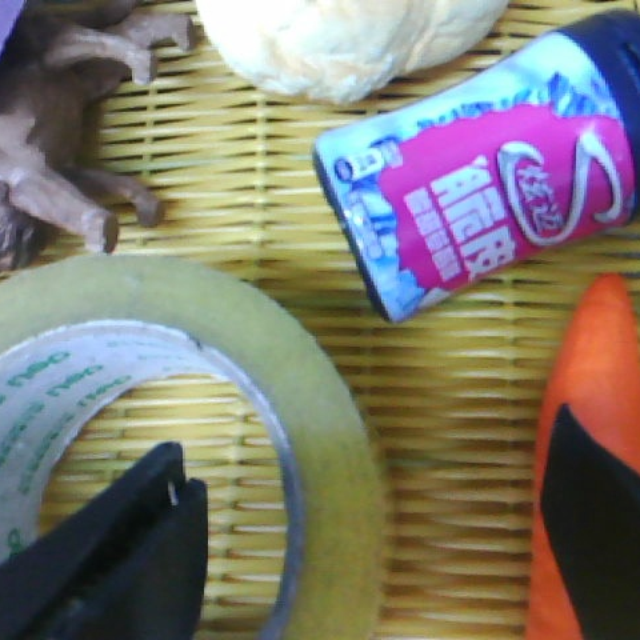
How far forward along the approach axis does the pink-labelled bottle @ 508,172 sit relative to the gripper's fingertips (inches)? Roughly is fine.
2 in.
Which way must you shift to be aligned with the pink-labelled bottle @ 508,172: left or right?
Right.
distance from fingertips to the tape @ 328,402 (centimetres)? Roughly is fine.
2 cm.
